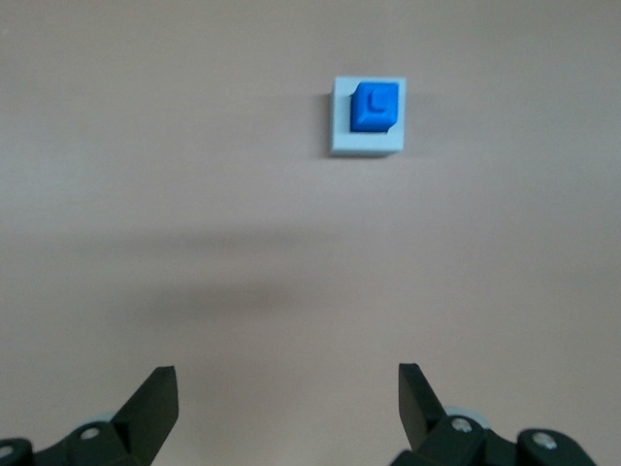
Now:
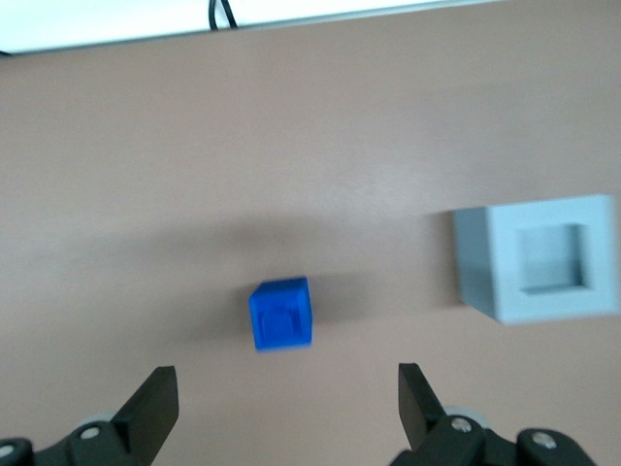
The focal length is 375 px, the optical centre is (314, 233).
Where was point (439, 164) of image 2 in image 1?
[328, 57]
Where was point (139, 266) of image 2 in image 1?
[118, 107]
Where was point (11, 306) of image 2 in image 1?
[25, 126]
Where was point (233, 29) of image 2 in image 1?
out of view
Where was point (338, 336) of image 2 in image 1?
[250, 169]
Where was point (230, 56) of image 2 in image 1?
out of view
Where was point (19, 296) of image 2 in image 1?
[31, 120]
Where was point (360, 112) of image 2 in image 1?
[278, 15]
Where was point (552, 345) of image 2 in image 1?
[393, 189]
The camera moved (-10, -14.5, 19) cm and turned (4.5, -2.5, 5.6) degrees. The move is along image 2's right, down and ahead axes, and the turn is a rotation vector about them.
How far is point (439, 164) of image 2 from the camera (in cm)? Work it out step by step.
Same point in image 1: (328, 57)
Lens distortion: small
Without the rotation = (328, 57) rotated by (-4.5, 2.5, -5.6) degrees = (328, 90)
Disparity in x = 328 - 439 = -111 px
Pixels from centre = 328 - 314 = 14 px
Depth = (focal length * move right - pixels from centre * move ahead) / disparity = (375 * (-10) - 14 * 19) / (-111) = (-3750 - 266) / (-111) = -4016 / (-111) = 36.2 cm
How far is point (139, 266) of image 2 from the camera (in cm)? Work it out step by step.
Same point in image 1: (118, 107)
Lens distortion: small
Without the rotation = (118, 107) rotated by (-4.5, 2.5, -5.6) degrees = (133, 159)
Disparity in y = 159 - 266 = -107 px
Pixels from centre = 159 - 233 = -74 px
Depth = (focal length * move down - pixels from centre * move ahead) / disparity = (375 * (-14.5) - (-74) * 19) / (-107) = (-5437.5 - (-1406)) / (-107) = -4031.5 / (-107) = 37.7 cm
